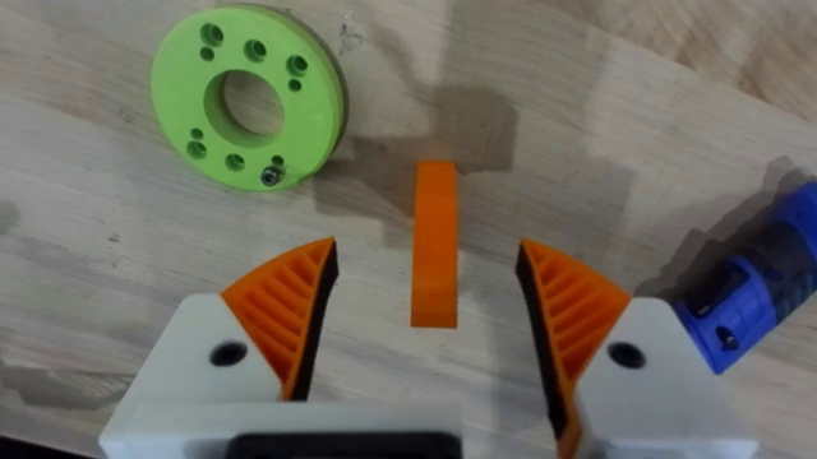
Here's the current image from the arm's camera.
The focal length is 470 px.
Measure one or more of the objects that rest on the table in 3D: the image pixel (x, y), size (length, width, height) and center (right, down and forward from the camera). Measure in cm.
1. orange rectangular block: [435, 237], [4.1, 1.9, 8.8], [1.2, 0.0, 22.5] cm
2. green plastic ring: [190, 65], [8.9, 8.4, 2.3], [-7.5, -6.3, 22.8] cm

